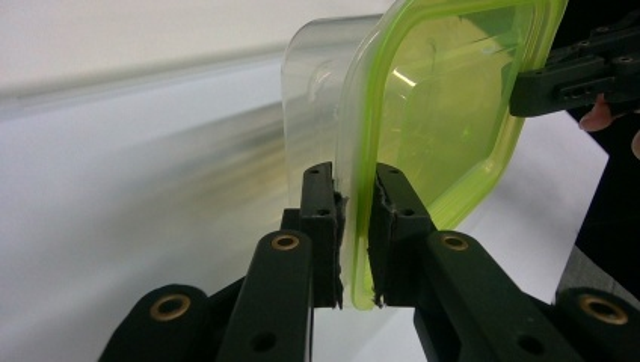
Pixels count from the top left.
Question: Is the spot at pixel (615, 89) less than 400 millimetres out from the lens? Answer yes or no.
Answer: yes

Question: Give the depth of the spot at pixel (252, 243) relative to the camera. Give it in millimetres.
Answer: 161 millimetres

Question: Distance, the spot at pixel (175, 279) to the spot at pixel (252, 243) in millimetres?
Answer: 38 millimetres

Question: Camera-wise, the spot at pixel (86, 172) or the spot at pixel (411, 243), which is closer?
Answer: the spot at pixel (411, 243)

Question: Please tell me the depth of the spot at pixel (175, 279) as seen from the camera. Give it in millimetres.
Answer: 138 millimetres

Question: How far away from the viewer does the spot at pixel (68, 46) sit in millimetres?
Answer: 158 millimetres

